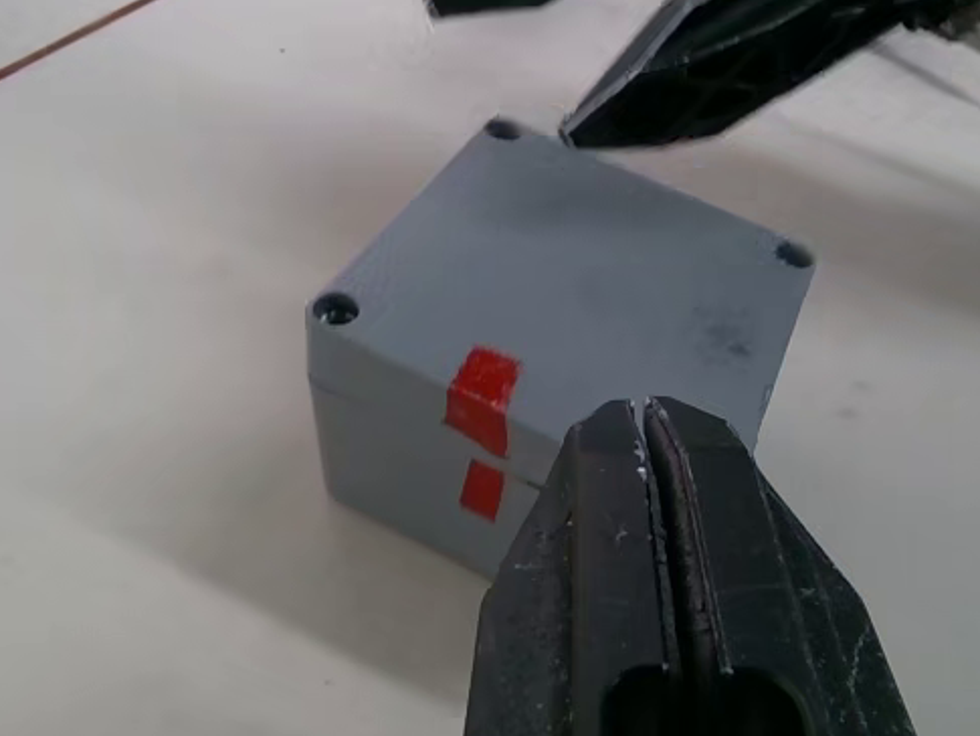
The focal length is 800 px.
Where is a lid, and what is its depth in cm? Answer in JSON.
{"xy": [584, 271], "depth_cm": 14.8}
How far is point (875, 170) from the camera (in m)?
0.292
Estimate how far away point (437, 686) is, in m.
0.149
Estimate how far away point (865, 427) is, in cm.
21.0
